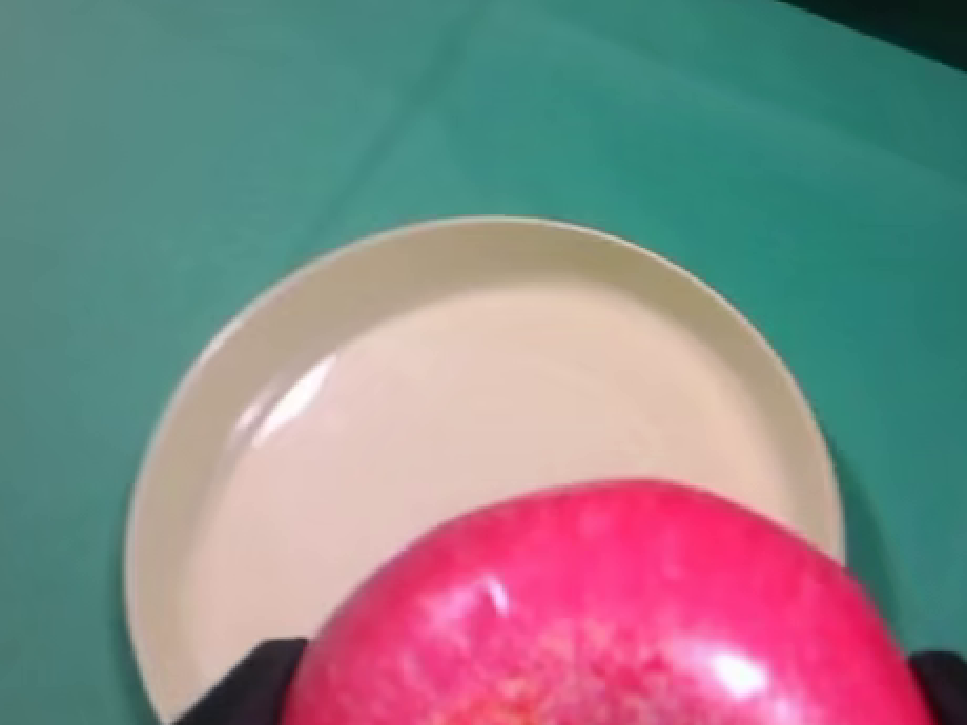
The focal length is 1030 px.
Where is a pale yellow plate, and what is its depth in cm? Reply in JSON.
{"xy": [459, 408], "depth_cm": 30.2}
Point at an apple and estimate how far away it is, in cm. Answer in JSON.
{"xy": [606, 723], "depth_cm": 8.5}
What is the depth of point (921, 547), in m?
0.284
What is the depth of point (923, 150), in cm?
34.0
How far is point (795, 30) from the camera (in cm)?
36.3
